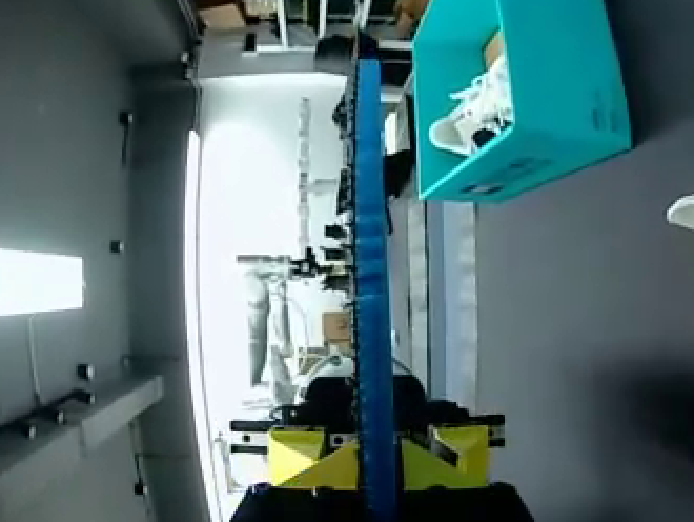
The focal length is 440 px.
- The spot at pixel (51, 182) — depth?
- 320 centimeters.
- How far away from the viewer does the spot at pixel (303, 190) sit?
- 409 centimeters.
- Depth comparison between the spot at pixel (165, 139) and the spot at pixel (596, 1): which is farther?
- The spot at pixel (165, 139).
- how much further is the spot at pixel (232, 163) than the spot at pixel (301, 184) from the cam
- 72 centimeters.
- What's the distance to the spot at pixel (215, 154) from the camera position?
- 484 centimeters.
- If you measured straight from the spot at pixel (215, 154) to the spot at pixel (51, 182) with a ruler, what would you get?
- 203 centimeters.
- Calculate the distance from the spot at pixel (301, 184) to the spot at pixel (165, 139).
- 197 centimeters.
